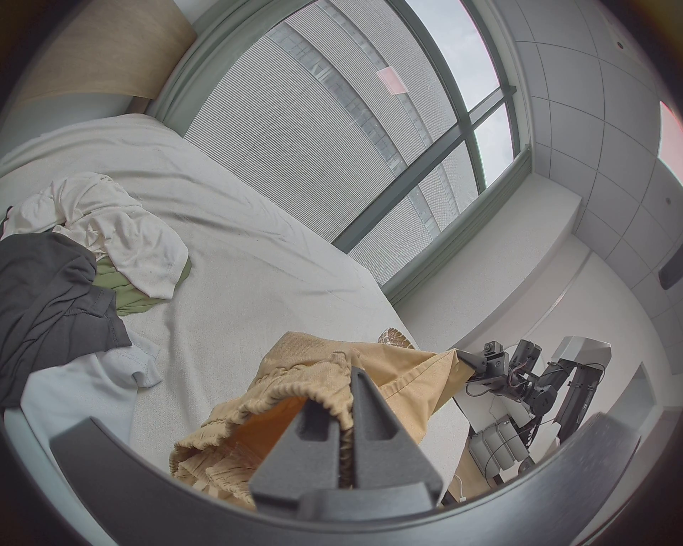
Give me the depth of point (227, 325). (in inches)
~11.1 inches

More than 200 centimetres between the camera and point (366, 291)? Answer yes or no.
No

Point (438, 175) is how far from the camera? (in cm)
~137.1 centimetres

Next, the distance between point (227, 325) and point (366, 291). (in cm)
~92.2 centimetres

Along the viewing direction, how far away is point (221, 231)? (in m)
~0.436 metres

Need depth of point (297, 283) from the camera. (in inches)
~22.2 inches

